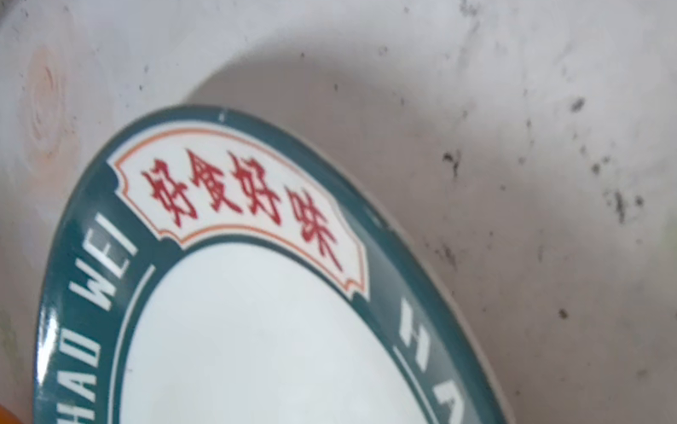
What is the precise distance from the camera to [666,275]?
0.260 ft

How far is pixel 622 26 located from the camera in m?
0.09

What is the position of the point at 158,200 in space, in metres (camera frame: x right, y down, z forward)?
(-0.041, -0.001, 0.155)

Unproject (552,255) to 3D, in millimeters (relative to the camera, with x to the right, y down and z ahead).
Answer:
(36, 6, 94)

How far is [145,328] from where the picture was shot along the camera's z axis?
0.574ft

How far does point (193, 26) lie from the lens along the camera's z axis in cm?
17.9

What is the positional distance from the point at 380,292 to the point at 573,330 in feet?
0.11

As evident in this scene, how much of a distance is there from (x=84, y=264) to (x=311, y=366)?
0.09 meters

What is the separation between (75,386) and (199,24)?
0.11m

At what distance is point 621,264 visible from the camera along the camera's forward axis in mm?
85

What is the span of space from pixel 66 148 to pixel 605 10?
0.673ft

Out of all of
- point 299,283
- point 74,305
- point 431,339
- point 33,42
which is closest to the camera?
point 431,339

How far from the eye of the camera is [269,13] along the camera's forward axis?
0.15 metres

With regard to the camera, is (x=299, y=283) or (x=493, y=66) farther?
(x=299, y=283)

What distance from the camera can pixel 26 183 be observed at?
0.911ft

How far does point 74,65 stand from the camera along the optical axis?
0.24 metres

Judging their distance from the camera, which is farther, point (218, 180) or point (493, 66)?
point (218, 180)

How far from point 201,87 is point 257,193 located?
0.06 metres

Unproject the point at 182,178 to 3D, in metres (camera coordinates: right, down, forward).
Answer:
(-0.032, -0.005, 0.143)

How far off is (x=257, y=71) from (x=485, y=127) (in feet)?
0.23

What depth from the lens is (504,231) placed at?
0.334 feet

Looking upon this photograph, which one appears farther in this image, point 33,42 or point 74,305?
point 33,42

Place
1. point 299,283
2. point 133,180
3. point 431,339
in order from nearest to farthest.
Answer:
point 431,339, point 299,283, point 133,180
